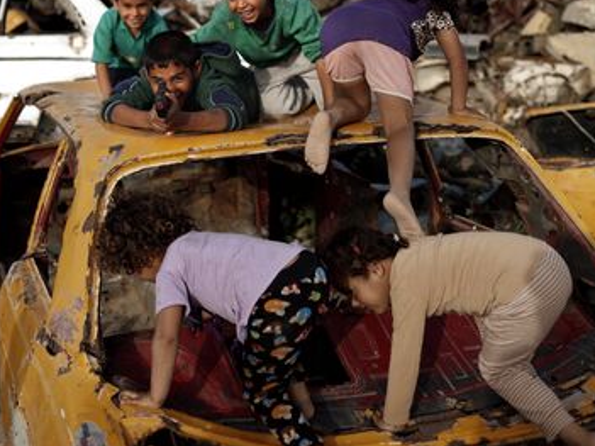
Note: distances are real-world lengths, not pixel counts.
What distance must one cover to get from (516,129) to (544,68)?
443 cm

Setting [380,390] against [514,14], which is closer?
[380,390]

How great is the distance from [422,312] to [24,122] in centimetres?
489

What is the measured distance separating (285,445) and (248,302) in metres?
0.42

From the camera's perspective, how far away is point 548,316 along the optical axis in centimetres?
277

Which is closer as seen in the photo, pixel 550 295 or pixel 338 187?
pixel 550 295

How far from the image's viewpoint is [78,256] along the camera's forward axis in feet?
8.92

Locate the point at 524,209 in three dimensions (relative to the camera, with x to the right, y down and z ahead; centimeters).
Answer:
(87, -5, 348)

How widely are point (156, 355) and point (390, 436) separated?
28.6 inches

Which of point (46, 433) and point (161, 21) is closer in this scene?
point (46, 433)

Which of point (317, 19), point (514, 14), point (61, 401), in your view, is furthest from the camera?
point (514, 14)

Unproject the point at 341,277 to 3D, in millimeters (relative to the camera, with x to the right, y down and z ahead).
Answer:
(133, 165, 2744)

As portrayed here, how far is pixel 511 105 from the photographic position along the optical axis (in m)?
9.92

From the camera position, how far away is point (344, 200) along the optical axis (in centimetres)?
433

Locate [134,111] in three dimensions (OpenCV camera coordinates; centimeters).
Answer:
(-59, -41, 319)

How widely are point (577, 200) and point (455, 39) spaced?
1.70 meters

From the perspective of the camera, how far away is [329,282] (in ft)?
9.09

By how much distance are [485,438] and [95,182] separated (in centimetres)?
141

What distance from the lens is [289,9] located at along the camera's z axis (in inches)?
167

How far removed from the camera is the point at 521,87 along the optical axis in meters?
10.7

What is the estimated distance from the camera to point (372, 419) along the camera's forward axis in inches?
110

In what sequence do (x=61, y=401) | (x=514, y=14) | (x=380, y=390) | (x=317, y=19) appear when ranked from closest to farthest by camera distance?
(x=61, y=401) → (x=380, y=390) → (x=317, y=19) → (x=514, y=14)

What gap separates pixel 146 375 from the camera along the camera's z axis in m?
3.01
